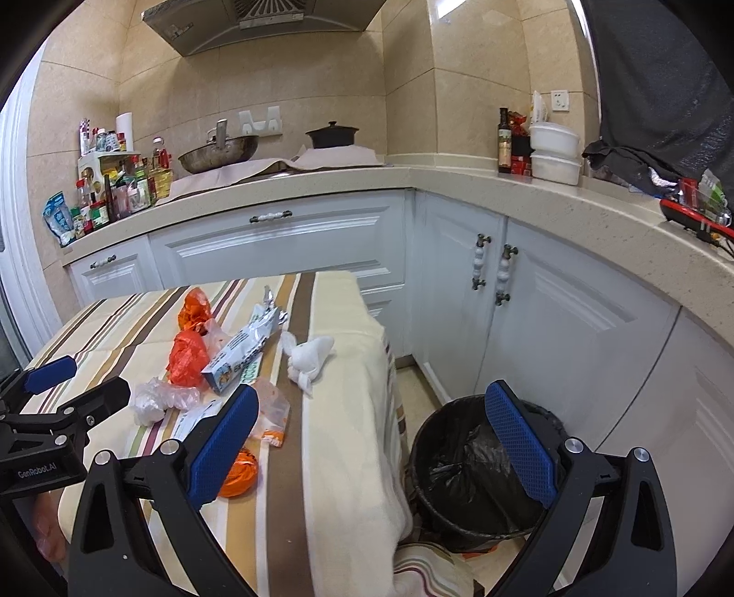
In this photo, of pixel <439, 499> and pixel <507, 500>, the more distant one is pixel <439, 499>.
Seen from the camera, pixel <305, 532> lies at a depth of 144 millimeters.
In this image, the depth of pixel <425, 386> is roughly 1050 millimeters.
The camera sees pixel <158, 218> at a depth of 589 millimeters.
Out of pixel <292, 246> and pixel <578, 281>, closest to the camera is pixel <578, 281>.
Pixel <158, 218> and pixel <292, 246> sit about 414 millimeters from each other.
